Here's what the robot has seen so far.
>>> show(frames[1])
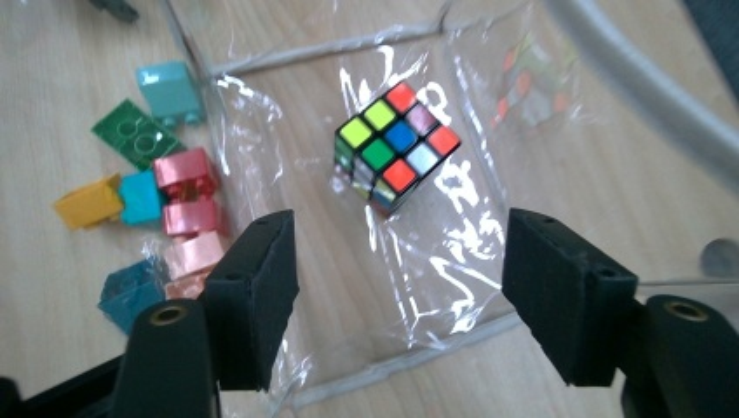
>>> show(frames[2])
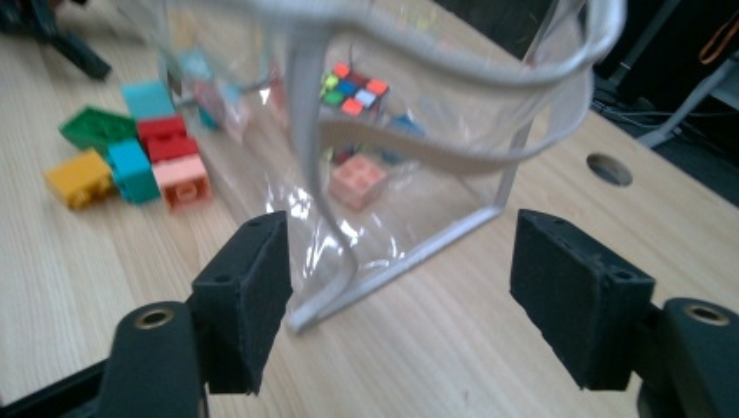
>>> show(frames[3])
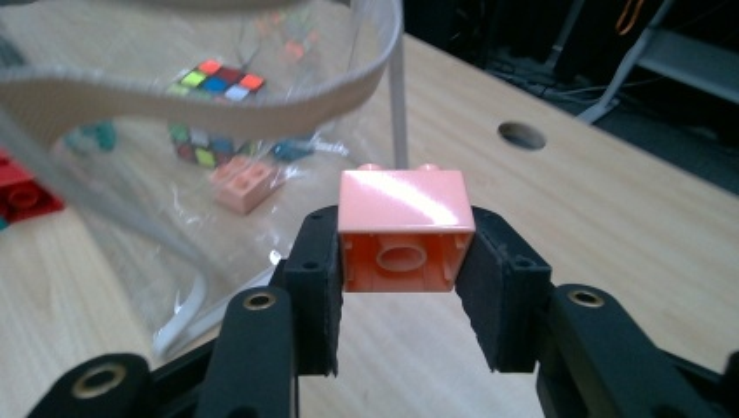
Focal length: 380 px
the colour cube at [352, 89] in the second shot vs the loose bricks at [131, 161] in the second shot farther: colour cube
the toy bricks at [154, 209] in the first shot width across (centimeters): 2.3
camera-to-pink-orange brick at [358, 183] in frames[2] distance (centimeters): 29.0
